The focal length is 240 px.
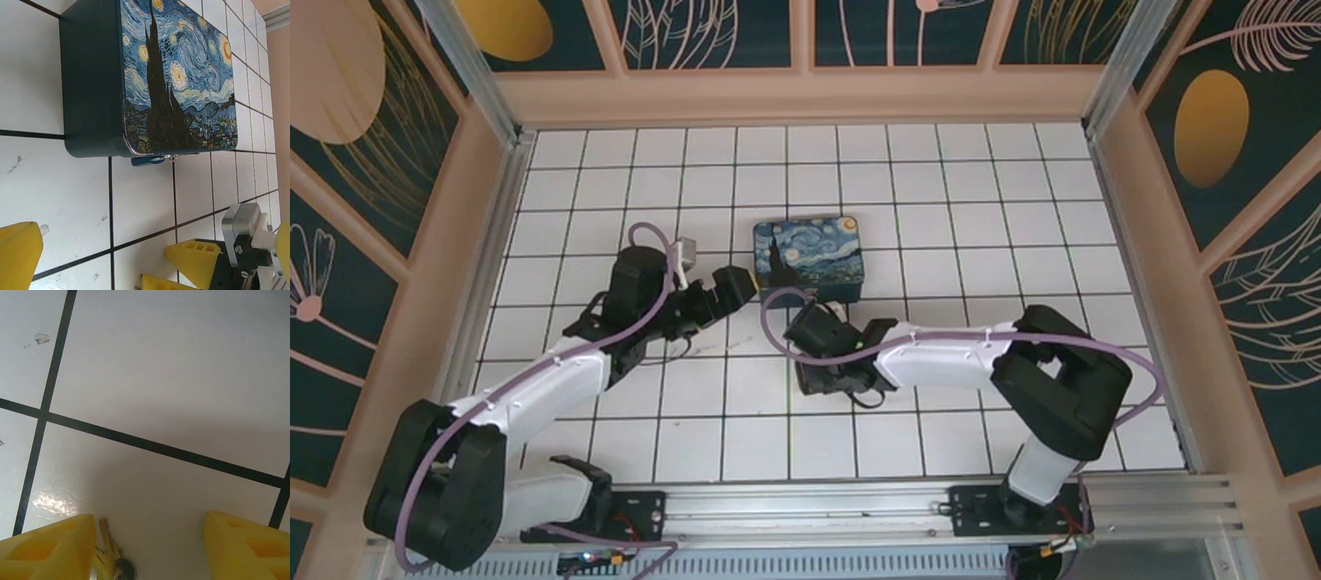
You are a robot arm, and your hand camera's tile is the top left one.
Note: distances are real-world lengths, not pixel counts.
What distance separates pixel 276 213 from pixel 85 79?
2.098ft

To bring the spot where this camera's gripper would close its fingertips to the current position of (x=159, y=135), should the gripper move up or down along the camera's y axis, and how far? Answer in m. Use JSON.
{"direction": "up", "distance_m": 0.041}

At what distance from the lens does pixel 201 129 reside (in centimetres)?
20.7

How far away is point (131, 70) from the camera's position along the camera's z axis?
150 millimetres

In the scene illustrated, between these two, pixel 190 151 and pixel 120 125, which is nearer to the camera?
pixel 120 125

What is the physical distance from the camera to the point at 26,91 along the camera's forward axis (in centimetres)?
17.5

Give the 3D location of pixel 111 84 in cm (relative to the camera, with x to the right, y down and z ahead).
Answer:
(-2.0, -3.8, 15.0)

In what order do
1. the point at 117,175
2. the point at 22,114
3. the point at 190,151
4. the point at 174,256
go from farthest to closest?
the point at 174,256 > the point at 117,175 > the point at 190,151 > the point at 22,114

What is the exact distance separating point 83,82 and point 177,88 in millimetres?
70

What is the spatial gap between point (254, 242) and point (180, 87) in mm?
129

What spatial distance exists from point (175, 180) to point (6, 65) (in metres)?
0.210

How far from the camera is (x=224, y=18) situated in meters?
0.465

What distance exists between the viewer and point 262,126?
58.7 centimetres

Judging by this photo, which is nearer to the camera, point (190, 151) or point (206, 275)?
point (190, 151)

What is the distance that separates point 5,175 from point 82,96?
7.4 centimetres

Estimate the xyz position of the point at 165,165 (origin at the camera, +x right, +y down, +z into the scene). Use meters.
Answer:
(0.025, 0.025, 0.286)

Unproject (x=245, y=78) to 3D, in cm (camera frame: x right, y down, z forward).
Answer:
(22.5, -14.8, 52.4)

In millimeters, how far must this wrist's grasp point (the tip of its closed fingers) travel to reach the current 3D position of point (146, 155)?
68

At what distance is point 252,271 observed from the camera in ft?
0.566

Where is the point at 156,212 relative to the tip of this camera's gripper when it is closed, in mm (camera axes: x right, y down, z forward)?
(8, 41, 174)

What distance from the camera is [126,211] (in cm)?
23.5

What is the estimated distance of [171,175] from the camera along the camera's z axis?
0.292 m

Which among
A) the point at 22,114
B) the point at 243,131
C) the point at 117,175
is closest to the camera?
the point at 22,114

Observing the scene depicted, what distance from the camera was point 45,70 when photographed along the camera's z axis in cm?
18.7

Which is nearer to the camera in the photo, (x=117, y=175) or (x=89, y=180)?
(x=89, y=180)

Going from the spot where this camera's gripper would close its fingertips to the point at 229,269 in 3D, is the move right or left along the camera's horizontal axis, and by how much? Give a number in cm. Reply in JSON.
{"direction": "right", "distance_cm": 7.3}

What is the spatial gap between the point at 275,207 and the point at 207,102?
1.732 ft
